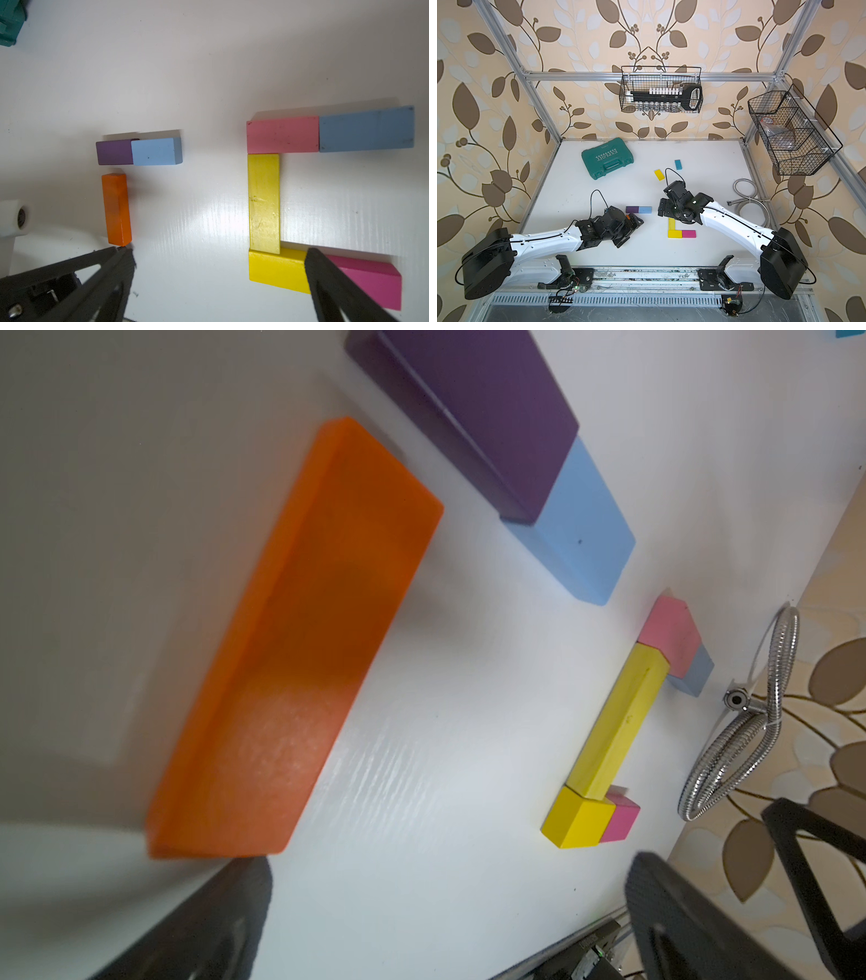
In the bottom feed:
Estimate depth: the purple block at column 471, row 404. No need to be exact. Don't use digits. eight centimetres
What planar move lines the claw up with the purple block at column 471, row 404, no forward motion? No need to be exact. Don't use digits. zero centimetres to the right / ten centimetres up
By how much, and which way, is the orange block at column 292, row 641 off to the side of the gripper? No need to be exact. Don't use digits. three centimetres to the left
